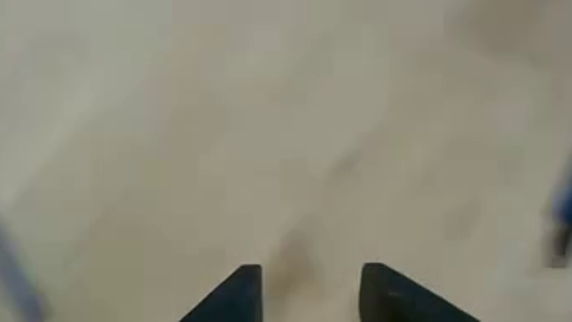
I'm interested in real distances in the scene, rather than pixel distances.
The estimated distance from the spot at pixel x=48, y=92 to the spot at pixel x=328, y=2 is 185 millimetres.
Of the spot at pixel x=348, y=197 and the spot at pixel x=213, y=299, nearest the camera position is the spot at pixel x=213, y=299.
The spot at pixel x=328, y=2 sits 368 millimetres from the camera.
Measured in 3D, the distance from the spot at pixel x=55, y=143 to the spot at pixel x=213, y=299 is 270 millimetres.
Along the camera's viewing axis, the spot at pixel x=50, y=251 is 314 millimetres out.
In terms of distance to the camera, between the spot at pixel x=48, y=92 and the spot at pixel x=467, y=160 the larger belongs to the spot at pixel x=467, y=160.
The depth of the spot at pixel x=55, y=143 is 322 millimetres.
